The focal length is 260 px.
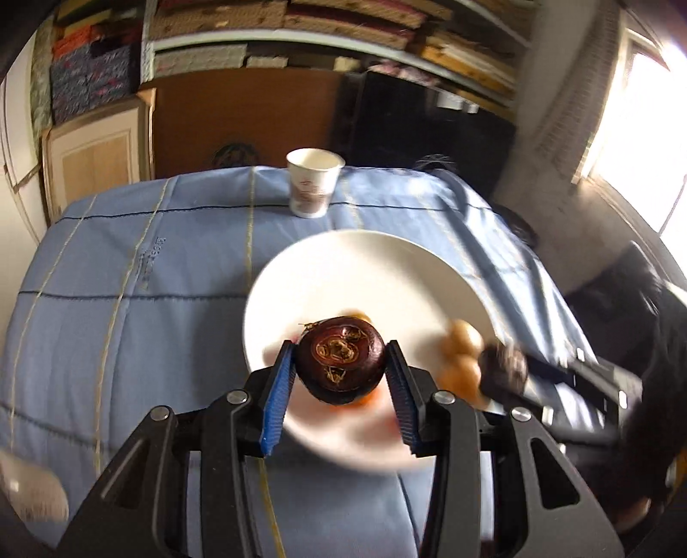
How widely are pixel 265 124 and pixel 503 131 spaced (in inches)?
49.27

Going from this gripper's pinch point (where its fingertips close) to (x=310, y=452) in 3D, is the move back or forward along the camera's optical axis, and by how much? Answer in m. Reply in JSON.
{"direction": "forward", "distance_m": 0.047}

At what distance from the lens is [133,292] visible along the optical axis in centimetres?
23.0

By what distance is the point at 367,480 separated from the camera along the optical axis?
16.9 cm

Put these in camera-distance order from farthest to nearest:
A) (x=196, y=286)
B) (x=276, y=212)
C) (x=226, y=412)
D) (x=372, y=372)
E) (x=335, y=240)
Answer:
1. (x=276, y=212)
2. (x=335, y=240)
3. (x=196, y=286)
4. (x=372, y=372)
5. (x=226, y=412)

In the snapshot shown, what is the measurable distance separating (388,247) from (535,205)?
1.462 m

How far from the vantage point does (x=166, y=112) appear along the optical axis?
2.411ft

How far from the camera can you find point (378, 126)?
3.249 ft

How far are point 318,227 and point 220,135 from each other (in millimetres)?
900

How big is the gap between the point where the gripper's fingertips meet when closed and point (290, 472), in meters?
0.122

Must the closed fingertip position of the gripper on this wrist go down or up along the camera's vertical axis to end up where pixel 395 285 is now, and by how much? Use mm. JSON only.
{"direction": "up", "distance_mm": 32}

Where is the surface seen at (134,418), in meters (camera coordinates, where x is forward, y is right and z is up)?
(0.153, -0.176, -0.116)

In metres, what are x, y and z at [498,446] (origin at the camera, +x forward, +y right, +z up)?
(0.061, 0.051, -0.052)

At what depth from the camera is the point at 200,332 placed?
0.738 ft

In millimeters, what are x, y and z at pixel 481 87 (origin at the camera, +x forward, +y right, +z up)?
(981, 771, 1060)

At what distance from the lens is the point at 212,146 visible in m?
0.924

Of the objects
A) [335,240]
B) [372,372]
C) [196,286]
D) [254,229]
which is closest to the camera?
[372,372]

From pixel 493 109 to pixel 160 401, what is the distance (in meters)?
1.718

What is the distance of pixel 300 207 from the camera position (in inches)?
14.05

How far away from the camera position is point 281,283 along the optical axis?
0.249m

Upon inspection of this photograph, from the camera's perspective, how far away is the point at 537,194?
1160mm

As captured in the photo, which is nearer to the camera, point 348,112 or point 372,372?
point 372,372

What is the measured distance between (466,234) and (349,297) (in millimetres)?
271

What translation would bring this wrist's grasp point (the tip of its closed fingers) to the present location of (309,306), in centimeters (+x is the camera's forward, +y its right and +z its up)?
(13.1, -3.0, 1.1)

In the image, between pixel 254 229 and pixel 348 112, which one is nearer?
pixel 254 229

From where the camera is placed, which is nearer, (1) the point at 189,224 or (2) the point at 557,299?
(1) the point at 189,224

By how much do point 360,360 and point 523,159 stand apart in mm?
1699
